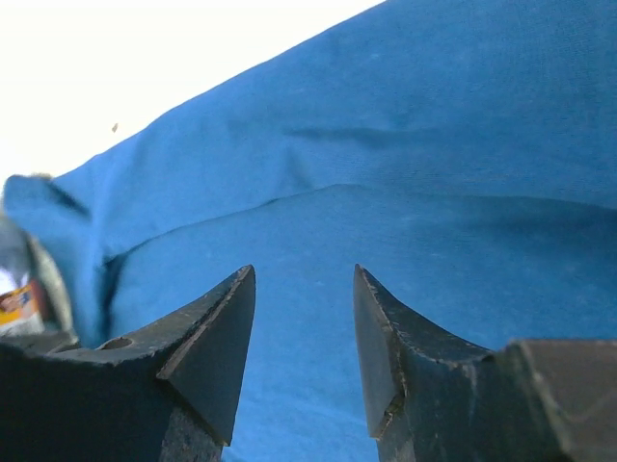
lens-to-point column 159, row 212 distance	312 mm
estimated depth of point column 120, row 344	76 mm
point column 14, row 299 / point column 468, row 170 distance	611 mm
point column 159, row 212–point column 120, row 344 distance	255 mm
point column 575, row 211 camera distance	145 mm
proximity winner point column 496, row 293 vs point column 350, row 304	point column 496, row 293
point column 14, row 299 camera range	518 mm
